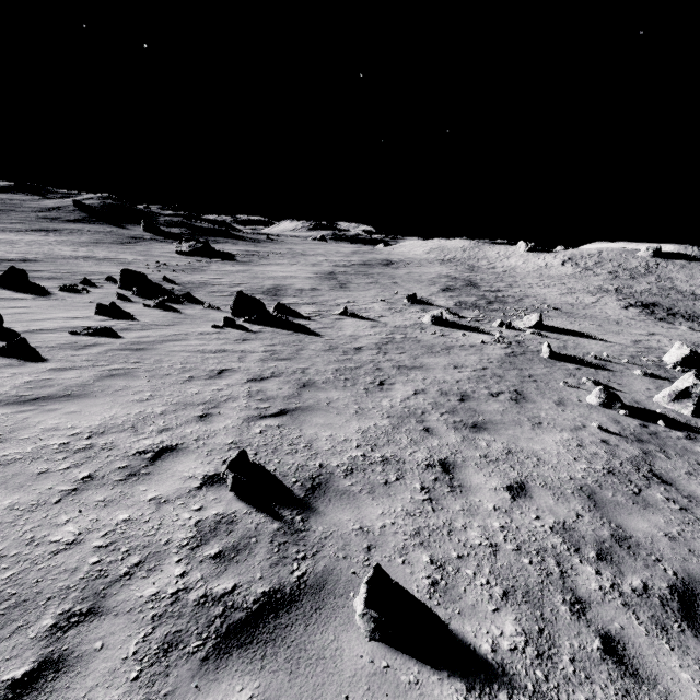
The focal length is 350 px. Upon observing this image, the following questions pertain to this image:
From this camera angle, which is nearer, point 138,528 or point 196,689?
point 196,689

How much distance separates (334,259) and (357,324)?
4848 cm

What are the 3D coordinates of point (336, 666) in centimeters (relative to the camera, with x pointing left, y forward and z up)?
(9, 240, -218)

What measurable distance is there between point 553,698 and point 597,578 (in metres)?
1.68

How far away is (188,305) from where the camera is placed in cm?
1895

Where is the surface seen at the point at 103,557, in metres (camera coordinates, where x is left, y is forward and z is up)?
(2.11, 2.99, -1.77)

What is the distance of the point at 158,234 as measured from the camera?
75.0m

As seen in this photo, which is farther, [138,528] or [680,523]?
[680,523]

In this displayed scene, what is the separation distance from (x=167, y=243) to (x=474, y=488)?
240 ft

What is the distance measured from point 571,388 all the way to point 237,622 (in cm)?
1194

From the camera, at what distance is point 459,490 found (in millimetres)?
4867

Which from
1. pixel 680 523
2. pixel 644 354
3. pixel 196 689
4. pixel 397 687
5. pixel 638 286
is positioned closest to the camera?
pixel 196 689

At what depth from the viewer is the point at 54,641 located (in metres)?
2.30

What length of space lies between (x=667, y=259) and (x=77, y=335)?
84.5 meters

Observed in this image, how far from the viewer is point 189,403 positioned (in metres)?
6.57

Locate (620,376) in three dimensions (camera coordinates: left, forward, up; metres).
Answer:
(-10.65, 13.77, -1.05)

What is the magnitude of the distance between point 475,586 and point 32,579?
3.70 meters

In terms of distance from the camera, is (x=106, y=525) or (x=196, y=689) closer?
(x=196, y=689)

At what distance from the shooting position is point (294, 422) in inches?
248

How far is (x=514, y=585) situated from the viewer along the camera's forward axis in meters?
3.36

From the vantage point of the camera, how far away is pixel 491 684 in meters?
2.44

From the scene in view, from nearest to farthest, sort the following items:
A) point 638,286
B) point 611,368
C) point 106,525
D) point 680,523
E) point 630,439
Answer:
point 106,525
point 680,523
point 630,439
point 611,368
point 638,286

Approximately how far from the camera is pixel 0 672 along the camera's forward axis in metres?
2.10
